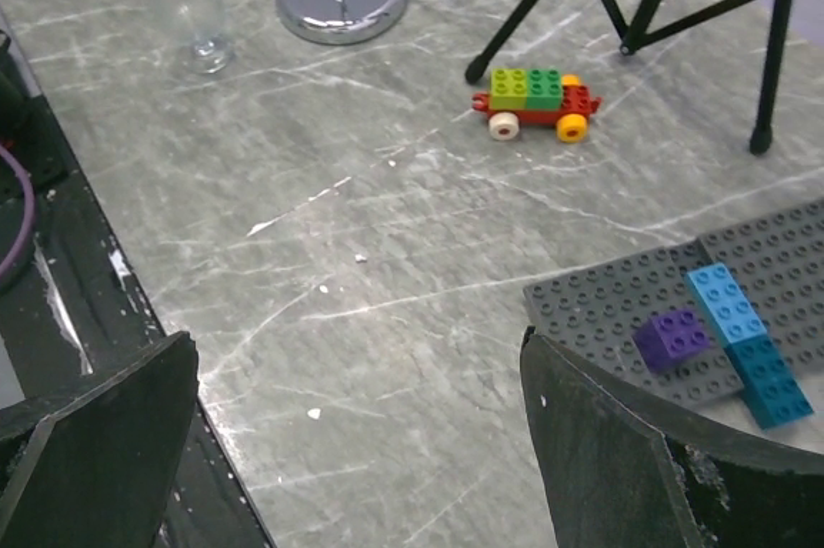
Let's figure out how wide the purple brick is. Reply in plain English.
About 0.047 m, judging by the image.
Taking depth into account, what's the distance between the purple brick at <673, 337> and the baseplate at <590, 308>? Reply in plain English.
0.068 m or so.
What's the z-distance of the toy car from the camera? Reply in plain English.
I'd estimate 0.507 m.
